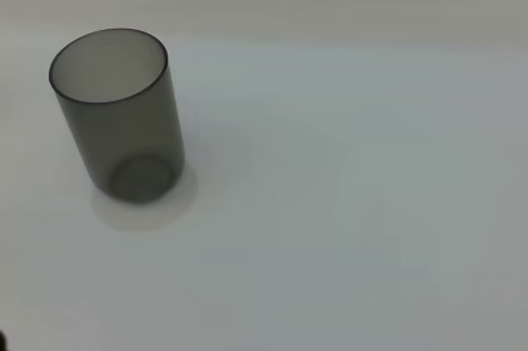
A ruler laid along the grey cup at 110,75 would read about 10.8 cm.
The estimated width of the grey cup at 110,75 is 6.2 cm.
